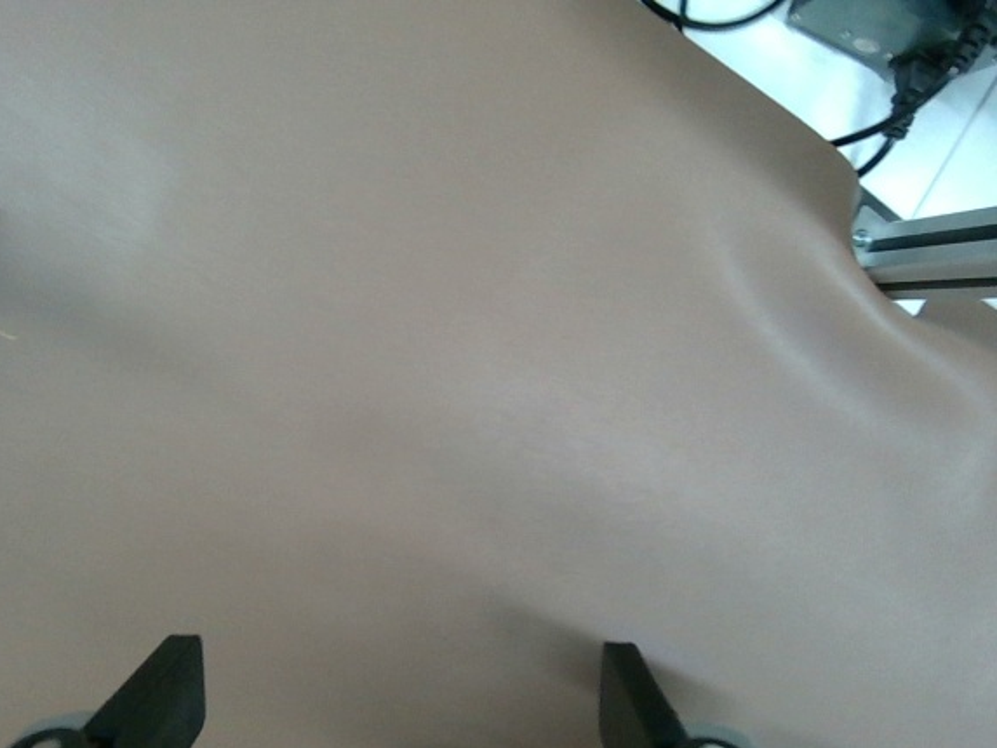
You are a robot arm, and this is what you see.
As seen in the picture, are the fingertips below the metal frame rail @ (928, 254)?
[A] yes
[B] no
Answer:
A
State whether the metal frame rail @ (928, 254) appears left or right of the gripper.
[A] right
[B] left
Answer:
A
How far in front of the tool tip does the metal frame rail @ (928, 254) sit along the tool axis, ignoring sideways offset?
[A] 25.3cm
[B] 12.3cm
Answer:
A
